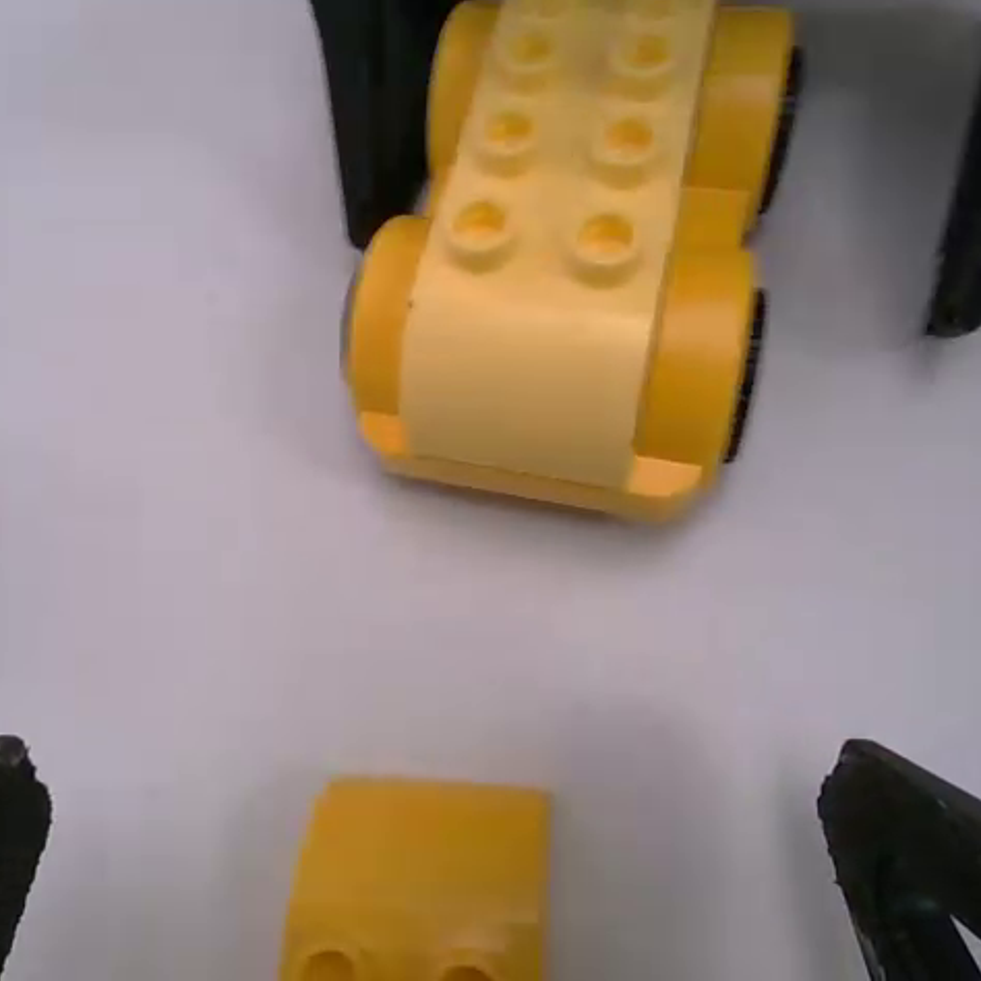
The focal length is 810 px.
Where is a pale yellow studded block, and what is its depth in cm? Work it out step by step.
Location: (537, 296)
Opposite edges: (440, 199), (672, 243)
Size in the image = sqrt((672 - 440)**2 + (243 - 199)**2) = 236 px
True size ~ 3.2 cm
Distance from the camera = focal length * true size / size in the image = 810 * 3.2 / 236 = 11.0 cm
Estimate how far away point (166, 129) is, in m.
0.188
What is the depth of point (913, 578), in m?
0.122
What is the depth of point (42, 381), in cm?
16.6
